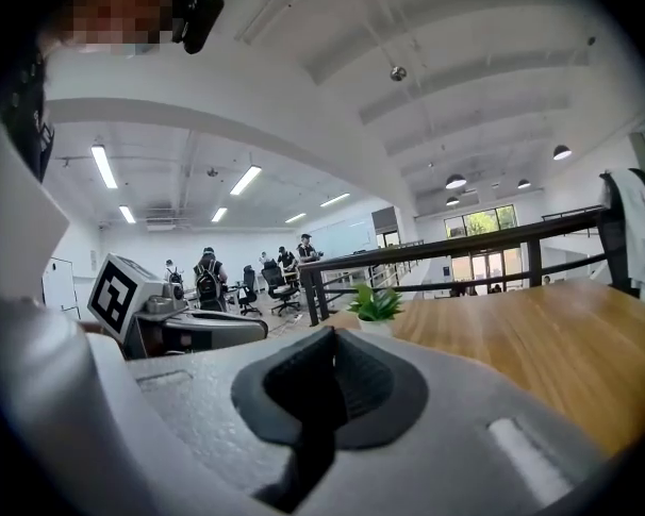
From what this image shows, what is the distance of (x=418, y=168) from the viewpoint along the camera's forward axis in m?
4.03

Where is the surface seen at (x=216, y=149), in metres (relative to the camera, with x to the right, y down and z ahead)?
(-2.179, -2.155, 2.551)

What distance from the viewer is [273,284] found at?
3.48m

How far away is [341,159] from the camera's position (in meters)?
1.98

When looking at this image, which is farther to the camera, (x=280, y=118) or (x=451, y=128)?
(x=451, y=128)

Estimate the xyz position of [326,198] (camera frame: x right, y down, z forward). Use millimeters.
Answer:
(118, -2053, 5324)

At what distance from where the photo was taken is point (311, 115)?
157.5cm

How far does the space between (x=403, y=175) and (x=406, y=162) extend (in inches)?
24.26

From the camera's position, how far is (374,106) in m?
2.31

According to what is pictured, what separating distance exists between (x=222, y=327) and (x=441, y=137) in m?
4.95

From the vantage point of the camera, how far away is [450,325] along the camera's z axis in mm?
418

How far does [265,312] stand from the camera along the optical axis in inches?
143.27

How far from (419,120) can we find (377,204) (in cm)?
285.3

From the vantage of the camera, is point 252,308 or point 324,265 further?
point 252,308

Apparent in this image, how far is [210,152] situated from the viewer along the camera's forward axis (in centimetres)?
256.6

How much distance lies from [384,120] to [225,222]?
19.126 feet

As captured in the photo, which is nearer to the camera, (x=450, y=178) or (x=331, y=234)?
(x=450, y=178)

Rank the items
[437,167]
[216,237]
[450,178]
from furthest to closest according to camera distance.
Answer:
[216,237], [437,167], [450,178]

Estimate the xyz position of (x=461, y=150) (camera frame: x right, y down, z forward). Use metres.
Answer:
(3.756, -2.889, 2.950)

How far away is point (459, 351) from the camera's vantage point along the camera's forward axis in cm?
29.4

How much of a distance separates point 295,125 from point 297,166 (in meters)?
2.43

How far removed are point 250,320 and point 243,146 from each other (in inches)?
149.78

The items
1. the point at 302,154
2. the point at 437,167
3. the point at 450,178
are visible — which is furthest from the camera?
the point at 437,167
